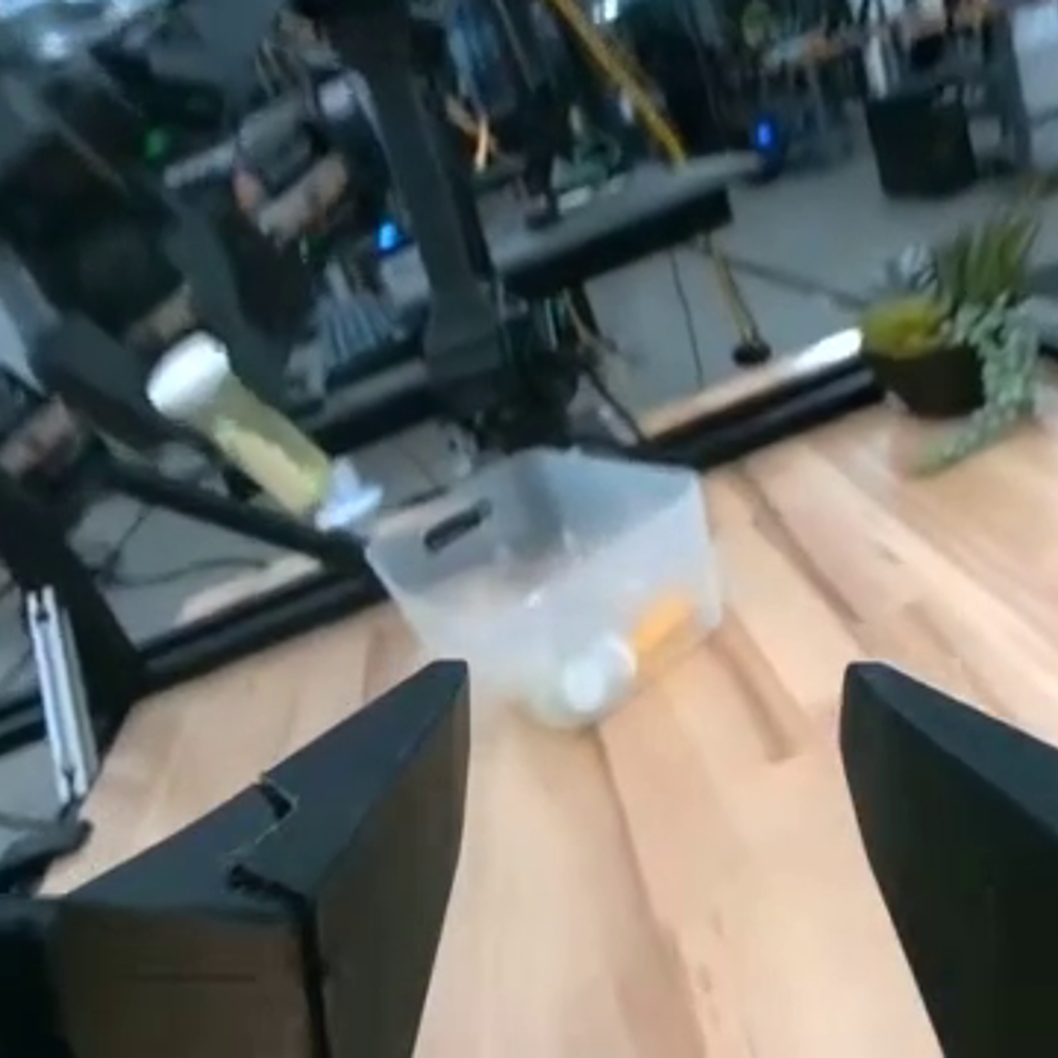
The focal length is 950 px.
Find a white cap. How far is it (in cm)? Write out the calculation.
Position in the image: (189, 377)
Endpoints: (156, 409), (220, 344)
Apparent size = √((220 - 156)² + (409 - 344)²) = 91 px
Real size ≈ 3.1 cm
Depth = focal length × real size / apparent size = 950 × 3.1 / 91 = 32.4 cm
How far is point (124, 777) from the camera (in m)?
0.617
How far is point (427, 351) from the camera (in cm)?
65.1
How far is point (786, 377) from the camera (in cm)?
79.4
